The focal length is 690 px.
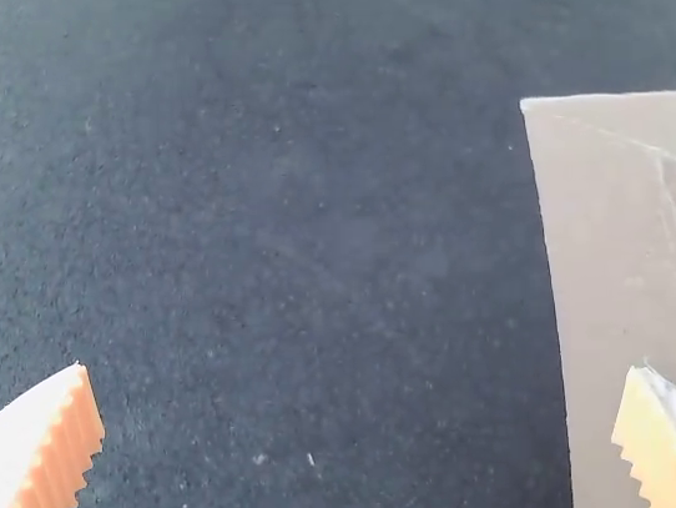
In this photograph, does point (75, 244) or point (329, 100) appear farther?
point (329, 100)

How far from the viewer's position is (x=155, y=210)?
0.998 ft

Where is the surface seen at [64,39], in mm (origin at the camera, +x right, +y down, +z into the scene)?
(-162, -127, 355)

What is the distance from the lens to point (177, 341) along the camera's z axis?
27.5 cm

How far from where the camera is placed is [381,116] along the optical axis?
342 millimetres

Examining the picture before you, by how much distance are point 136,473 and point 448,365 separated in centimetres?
13.5

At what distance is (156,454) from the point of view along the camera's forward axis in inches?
9.88

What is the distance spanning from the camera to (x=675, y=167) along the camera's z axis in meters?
0.155

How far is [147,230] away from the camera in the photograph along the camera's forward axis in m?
0.299

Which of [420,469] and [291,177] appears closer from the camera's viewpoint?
[420,469]

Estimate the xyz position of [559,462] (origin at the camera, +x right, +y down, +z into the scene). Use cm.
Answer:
(9.2, 8.7, 26.4)

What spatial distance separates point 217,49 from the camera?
1.169 ft

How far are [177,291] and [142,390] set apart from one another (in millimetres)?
46

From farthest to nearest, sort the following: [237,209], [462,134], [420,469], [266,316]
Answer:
[462,134] → [237,209] → [266,316] → [420,469]

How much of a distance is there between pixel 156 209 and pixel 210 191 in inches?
1.04

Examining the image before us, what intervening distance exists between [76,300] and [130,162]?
75 mm

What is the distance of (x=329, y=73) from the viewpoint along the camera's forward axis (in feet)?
1.161

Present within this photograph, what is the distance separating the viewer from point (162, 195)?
30.8 centimetres

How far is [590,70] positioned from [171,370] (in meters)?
0.293

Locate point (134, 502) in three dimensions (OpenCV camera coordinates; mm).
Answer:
(-80, 95, 240)

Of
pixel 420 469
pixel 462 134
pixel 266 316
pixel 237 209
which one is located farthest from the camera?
pixel 462 134

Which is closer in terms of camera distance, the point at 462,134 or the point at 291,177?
the point at 291,177

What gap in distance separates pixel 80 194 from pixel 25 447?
22.4 centimetres
